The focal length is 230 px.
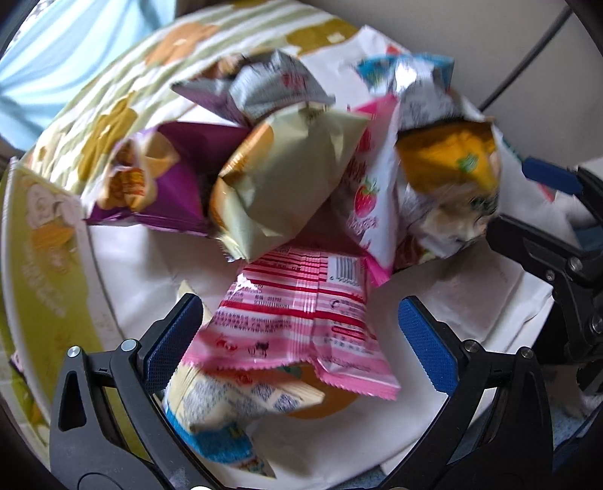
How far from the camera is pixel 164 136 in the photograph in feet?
0.383

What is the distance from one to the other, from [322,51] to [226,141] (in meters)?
0.226

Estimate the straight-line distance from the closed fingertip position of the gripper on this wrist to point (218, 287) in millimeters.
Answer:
61

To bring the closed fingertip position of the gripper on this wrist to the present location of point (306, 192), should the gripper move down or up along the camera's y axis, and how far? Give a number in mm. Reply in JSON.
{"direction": "up", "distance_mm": 56}

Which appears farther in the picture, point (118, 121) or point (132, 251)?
point (118, 121)

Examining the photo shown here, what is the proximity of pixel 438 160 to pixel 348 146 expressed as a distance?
4.9cm

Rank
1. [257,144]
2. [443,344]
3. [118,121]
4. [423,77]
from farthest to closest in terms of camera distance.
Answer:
[118,121] → [423,77] → [257,144] → [443,344]

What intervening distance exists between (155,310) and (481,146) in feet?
0.823

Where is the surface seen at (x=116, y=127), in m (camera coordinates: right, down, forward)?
(-0.504, -0.289, 0.425)

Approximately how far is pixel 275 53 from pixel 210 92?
0.060m

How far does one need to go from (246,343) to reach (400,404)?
122mm

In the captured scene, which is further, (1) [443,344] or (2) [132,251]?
(2) [132,251]

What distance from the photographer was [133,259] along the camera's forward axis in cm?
15.5

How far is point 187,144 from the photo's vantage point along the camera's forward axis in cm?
12.5

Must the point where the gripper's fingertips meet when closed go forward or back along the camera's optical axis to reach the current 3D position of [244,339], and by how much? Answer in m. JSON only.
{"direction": "back", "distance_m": 0.034}

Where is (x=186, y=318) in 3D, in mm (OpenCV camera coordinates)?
(-48, 35, 84)

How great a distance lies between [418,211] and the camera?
0.117m

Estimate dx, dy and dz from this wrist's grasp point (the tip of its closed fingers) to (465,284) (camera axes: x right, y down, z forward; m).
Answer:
(0.128, 0.005, 0.015)

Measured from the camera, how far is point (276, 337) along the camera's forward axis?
0.320 ft

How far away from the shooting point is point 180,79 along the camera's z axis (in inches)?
18.43

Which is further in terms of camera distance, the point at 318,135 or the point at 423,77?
the point at 423,77

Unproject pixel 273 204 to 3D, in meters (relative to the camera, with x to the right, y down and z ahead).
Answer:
(-0.014, -0.014, 0.107)

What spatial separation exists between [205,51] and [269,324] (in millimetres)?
766

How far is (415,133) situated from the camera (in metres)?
0.107

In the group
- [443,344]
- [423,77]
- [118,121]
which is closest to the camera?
[443,344]

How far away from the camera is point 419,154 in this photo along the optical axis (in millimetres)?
103

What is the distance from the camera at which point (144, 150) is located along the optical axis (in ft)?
0.363
